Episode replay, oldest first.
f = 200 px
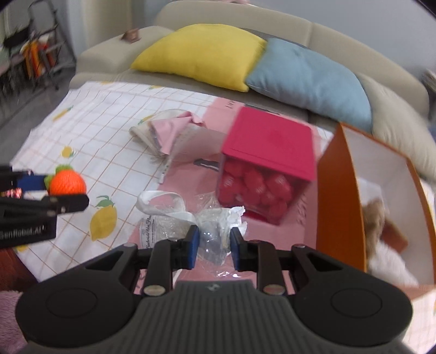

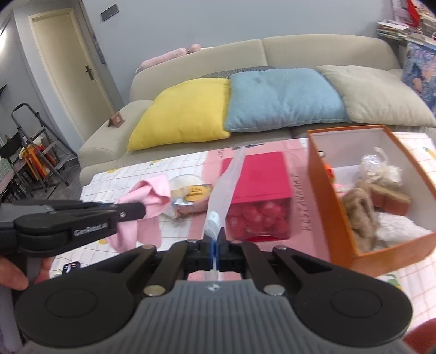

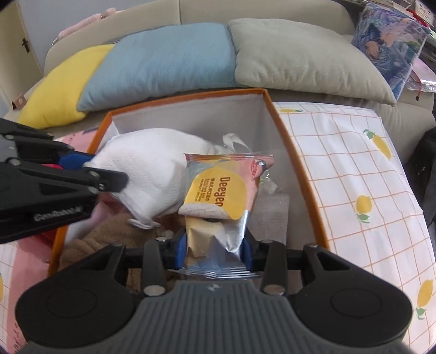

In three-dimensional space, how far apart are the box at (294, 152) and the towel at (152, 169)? 12.9 centimeters.
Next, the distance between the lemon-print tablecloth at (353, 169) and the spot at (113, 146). 35.1 centimeters.
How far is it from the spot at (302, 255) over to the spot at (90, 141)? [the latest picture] 48.4 centimeters.
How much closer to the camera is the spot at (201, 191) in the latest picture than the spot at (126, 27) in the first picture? 201.0 centimeters.
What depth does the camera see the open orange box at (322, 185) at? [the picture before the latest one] 34.6 centimeters.
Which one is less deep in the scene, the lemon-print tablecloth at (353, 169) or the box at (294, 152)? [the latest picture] The box.
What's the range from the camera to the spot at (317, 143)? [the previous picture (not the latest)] 42.1 centimeters.
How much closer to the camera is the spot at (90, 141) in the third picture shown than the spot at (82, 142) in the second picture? 181.3 centimeters.
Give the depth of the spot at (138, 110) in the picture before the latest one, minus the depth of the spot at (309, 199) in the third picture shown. 102.1 centimeters.
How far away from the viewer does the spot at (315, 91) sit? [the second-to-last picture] 58.9 centimeters.
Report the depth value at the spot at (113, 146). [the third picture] 16.9 centimeters.
